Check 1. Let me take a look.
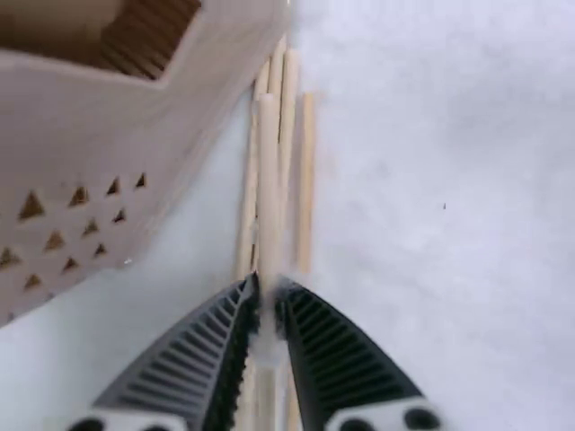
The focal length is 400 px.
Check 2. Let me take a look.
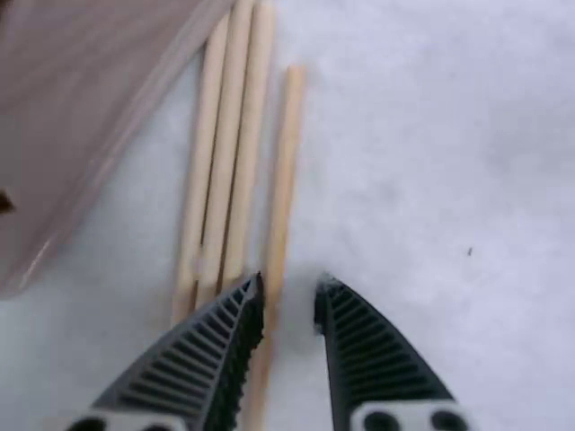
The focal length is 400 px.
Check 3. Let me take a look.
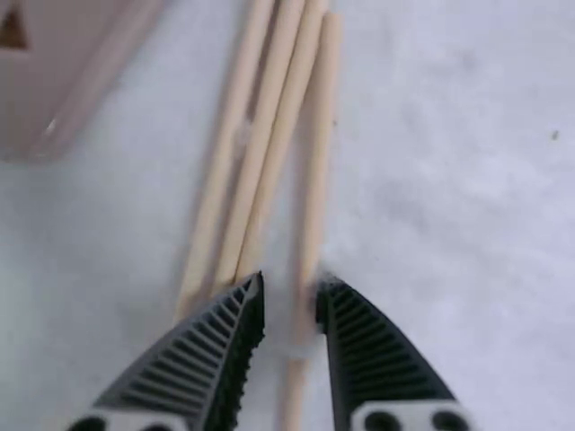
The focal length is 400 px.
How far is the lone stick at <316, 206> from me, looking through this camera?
around 11.6 cm
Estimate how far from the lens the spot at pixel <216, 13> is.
around 10.6 cm
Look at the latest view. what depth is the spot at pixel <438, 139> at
around 10.9 cm
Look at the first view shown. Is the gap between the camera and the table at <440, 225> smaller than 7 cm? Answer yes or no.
no
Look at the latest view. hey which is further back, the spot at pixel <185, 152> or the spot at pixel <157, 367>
the spot at pixel <185, 152>
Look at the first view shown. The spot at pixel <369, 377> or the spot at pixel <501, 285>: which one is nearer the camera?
the spot at pixel <369, 377>
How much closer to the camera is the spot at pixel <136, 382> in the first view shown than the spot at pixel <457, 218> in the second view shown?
3.2 cm
